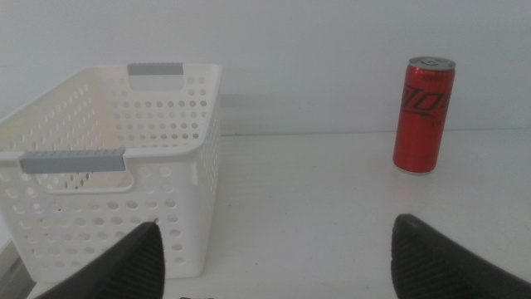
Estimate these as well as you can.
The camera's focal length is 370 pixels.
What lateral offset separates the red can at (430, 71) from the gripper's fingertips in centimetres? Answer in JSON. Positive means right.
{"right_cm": 18.1}

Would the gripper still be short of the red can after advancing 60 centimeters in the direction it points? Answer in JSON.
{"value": false}

